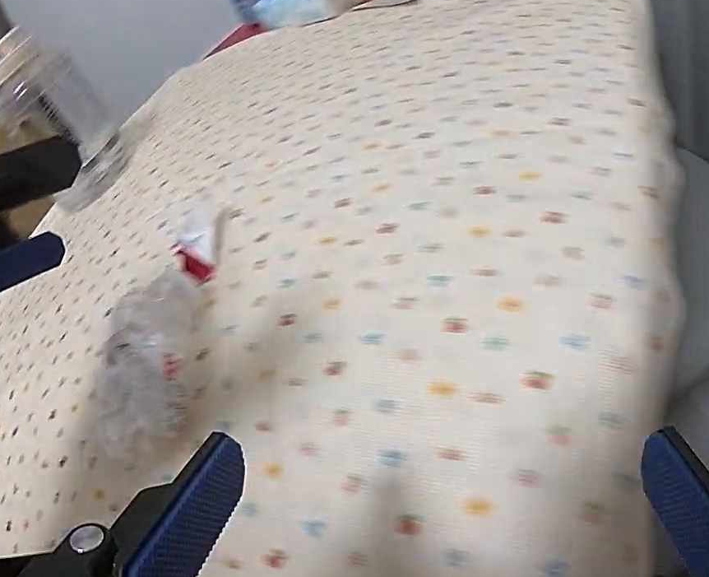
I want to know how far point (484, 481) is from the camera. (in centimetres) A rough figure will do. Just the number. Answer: 16
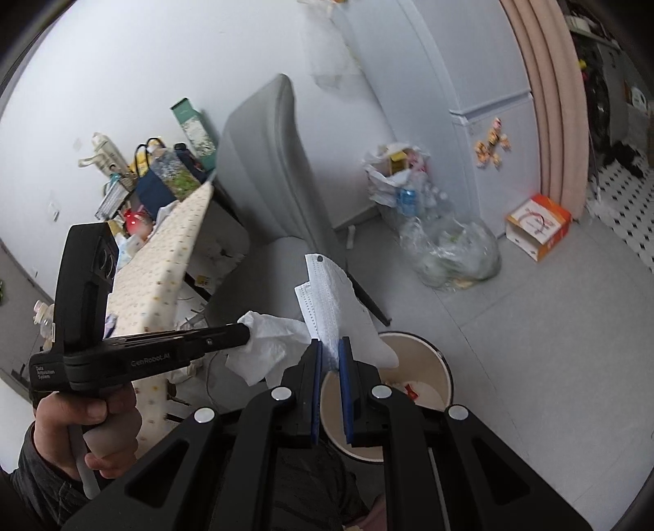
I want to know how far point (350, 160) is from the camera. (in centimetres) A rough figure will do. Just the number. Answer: 111
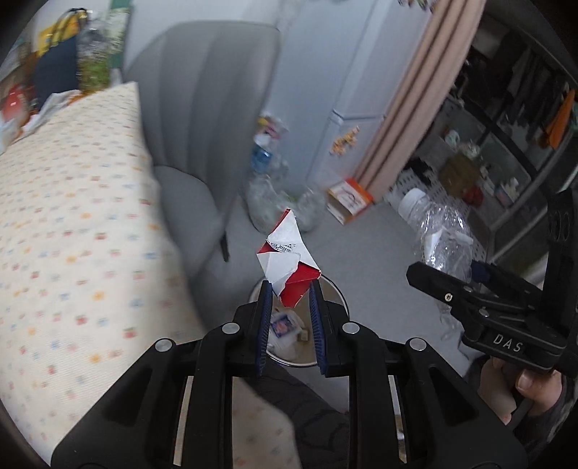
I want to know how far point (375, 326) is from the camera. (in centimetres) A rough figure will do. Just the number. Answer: 93
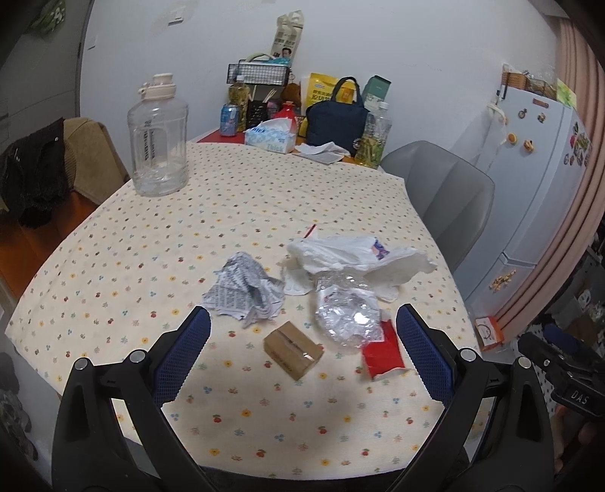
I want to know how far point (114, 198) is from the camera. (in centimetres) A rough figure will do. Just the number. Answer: 33
